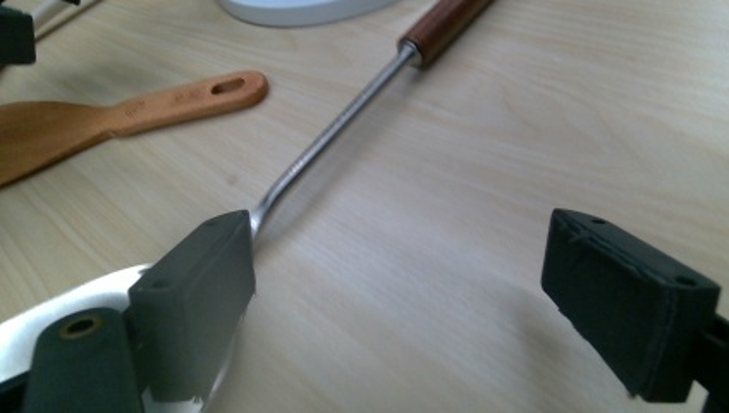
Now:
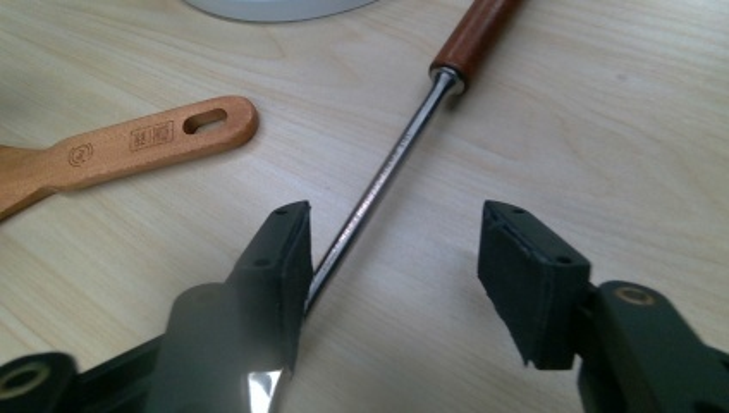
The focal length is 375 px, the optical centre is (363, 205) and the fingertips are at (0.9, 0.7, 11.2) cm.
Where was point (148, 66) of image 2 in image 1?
[197, 56]
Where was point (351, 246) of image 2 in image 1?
[310, 167]
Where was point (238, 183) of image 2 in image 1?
[245, 131]
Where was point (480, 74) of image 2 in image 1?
[443, 56]
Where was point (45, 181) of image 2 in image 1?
[107, 126]
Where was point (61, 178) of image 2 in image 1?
[118, 123]
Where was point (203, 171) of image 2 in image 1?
[221, 123]
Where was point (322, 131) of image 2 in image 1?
[315, 96]
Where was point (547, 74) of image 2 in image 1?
[496, 56]
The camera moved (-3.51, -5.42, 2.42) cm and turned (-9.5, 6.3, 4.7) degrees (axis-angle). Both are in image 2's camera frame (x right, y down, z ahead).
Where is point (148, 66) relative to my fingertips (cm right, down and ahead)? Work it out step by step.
Same point in image 1: (197, 56)
Lens distortion: small
With the camera's turn undone = (197, 56) rotated by (9.5, -6.3, -4.7) degrees = (111, -16)
Parallax in y = -16 - 66 = -82 px
Pixels from centre = -16 - 205 = -221 px
Depth = (focal length * move down - pixels from centre * move ahead) / parallax = (375 * (-5.42) - (-221) * 2.42) / (-82) = (-2032.5 - (-534.82)) / (-82) = -1497.68 / (-82) = 18.3 cm
Right of the camera ~ -10.6 cm
Down from the camera ~ -6.9 cm
From the fingertips = (right, down, depth) - fingertips = (-10.6, -6.9, 18.3) - (0.9, 0.7, 11.2) = (-11.5, -7.6, 7.1) cm
Between the fingers? no
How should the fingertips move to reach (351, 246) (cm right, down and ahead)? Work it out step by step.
Same point in image 1: (310, 167)
Lens distortion: small
With the camera's turn undone = (310, 167) rotated by (9.5, -6.3, -4.7) degrees = (259, 107)
Parallax in y = 107 - 246 = -139 px
Pixels from centre = 107 - 205 = -98 px
Depth = (focal length * move down - pixels from centre * move ahead) / parallax = (375 * (-5.42) - (-98) * 2.42) / (-139) = (-2032.5 - (-237.16)) / (-139) = -1795.34 / (-139) = 12.9 cm
Right of the camera = (x - centre x) * depth / focal length = (351 - 363) * 12.9 / 375 = -0.4 cm
Down from the camera = (y - centre y) * depth / focal length = (246 - 205) * 12.9 / 375 = 1.4 cm
From the fingertips = (right, down, depth) - fingertips = (-0.4, 1.4, 12.9) - (0.9, 0.7, 11.2) = (-1.3, 0.7, 1.7) cm
Between the fingers? maybe
